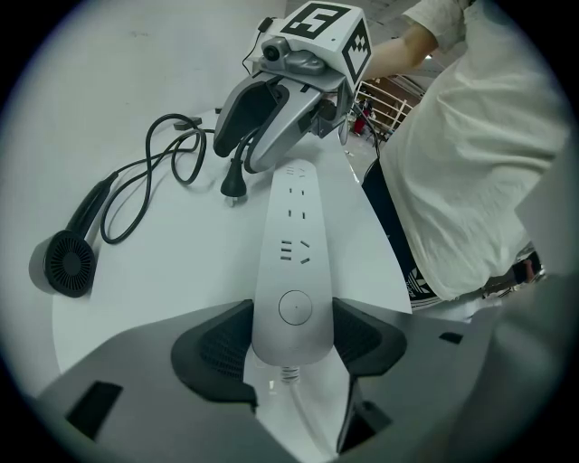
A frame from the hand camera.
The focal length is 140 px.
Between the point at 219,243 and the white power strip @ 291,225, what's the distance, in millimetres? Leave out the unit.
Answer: 75
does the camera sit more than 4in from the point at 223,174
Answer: Yes
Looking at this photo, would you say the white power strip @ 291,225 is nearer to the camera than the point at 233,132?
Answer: Yes
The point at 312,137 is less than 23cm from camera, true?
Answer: No
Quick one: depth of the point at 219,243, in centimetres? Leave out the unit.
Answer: 12.5
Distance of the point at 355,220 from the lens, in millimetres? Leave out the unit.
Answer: 171
